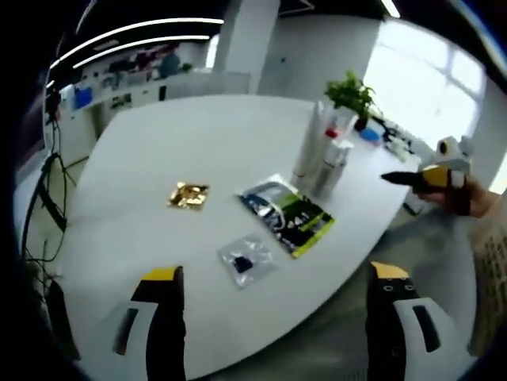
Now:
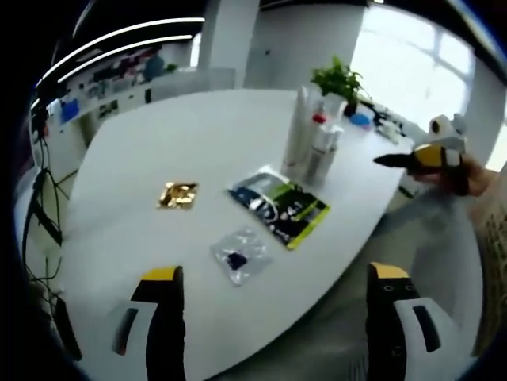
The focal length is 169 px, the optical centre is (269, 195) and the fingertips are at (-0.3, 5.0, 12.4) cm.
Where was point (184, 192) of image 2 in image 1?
[195, 193]
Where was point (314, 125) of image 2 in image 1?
[327, 140]
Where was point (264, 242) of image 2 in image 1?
[270, 249]
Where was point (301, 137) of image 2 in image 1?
[313, 150]
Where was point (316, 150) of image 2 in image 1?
[326, 164]
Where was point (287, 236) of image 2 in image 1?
[292, 244]
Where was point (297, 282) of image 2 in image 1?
[299, 290]
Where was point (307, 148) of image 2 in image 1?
[318, 161]
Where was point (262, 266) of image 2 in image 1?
[267, 271]
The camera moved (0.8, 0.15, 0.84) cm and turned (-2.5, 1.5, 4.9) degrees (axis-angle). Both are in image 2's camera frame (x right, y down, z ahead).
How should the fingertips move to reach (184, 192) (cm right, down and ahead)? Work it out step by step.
Same point in image 1: (195, 193)
Lens distortion: small
Without the rotation = (195, 193) rotated by (2.5, -1.5, -4.9) degrees = (189, 192)
Parallax in x = 189 - 184 = 5 px, too small to triangulate
Depth by eye: about 26.9 cm
Right of the camera: about -14.9 cm
Down from the camera: about -0.5 cm
From the fingertips = (right, down, depth) - fingertips = (-14.9, -0.5, 26.9) - (-0.3, 5.0, 12.4) = (-14.6, -5.5, 14.5) cm
Is that point where the fingertips would close? no
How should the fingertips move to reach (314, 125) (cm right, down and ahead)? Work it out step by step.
Same point in image 1: (327, 140)
Lens distortion: small
Without the rotation = (327, 140) rotated by (2.5, -1.5, -4.9) degrees = (318, 128)
Parallax in x = 318 - 314 = 4 px, too small to triangulate
Depth by eye: about 28.7 cm
Right of the camera: about 8.5 cm
Down from the camera: about -12.9 cm
From the fingertips = (right, down, depth) - fingertips = (8.5, -12.9, 28.7) - (-0.3, 5.0, 12.4) = (8.8, -17.9, 16.3) cm
Is that point where the fingertips would close? no
